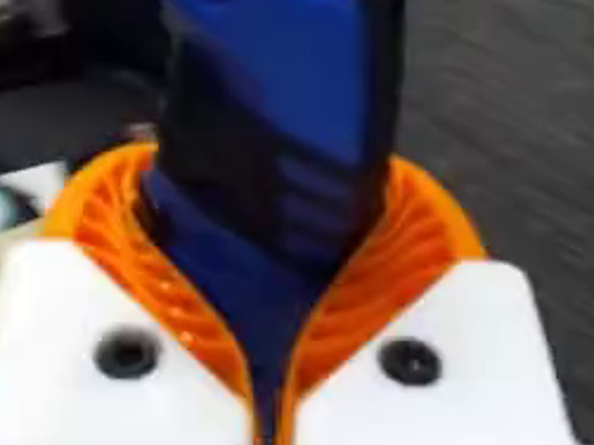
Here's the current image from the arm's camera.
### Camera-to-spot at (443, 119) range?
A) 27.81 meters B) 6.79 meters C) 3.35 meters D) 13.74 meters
C) 3.35 meters

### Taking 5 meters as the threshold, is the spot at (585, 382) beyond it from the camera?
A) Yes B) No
B) No

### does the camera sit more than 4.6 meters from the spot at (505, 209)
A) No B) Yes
A) No

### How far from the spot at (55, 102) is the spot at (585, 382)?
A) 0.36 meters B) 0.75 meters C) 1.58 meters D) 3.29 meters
C) 1.58 meters

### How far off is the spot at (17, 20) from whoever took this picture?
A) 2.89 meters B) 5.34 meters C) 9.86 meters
A) 2.89 meters

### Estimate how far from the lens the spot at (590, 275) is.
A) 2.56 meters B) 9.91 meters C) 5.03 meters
A) 2.56 meters

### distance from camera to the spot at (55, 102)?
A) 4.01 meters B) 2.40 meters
B) 2.40 meters

